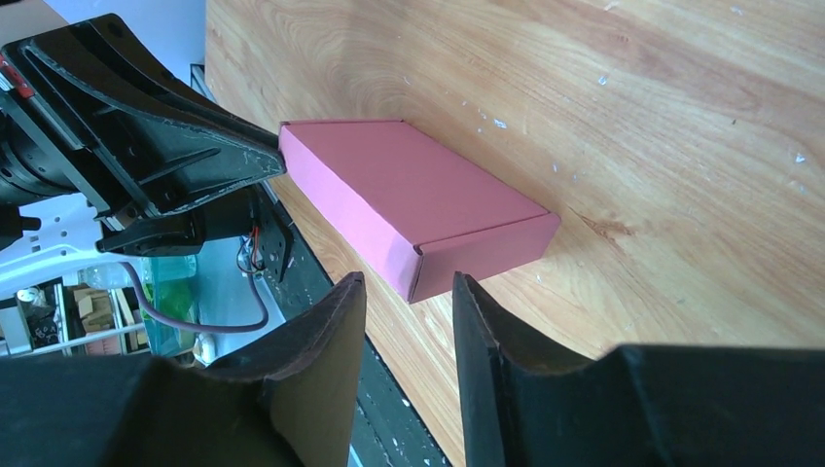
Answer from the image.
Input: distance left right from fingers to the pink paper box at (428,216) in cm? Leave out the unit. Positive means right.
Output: +1.4
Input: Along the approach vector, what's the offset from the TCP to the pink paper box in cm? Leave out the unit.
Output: 2.9
